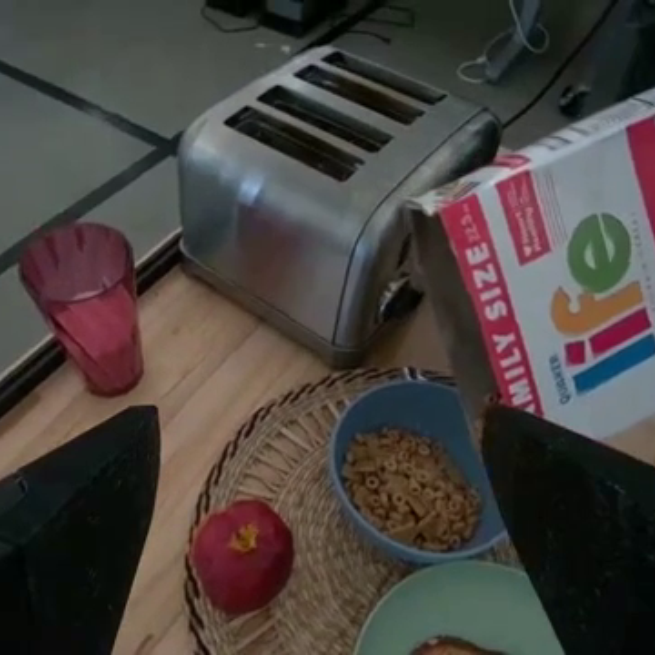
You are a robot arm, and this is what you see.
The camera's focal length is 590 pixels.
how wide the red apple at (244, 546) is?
6.9 cm.
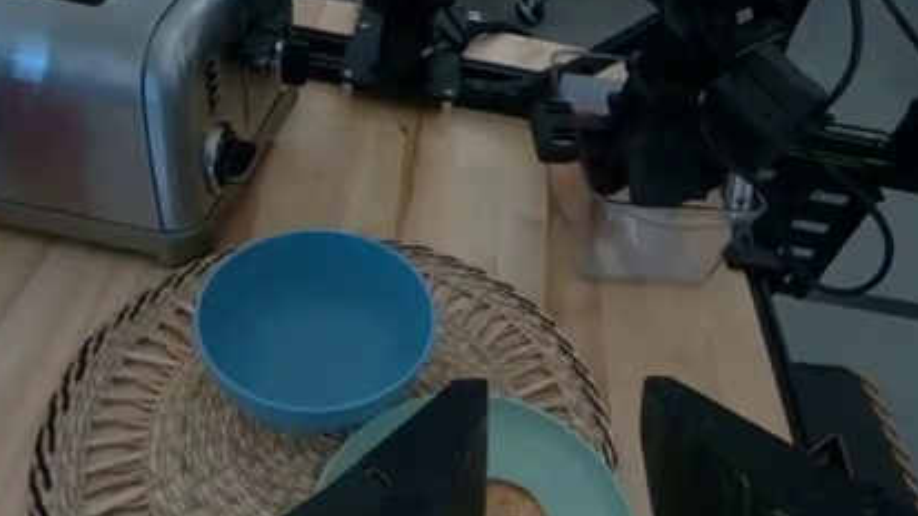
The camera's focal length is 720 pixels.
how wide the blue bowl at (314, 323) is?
14.6 cm.
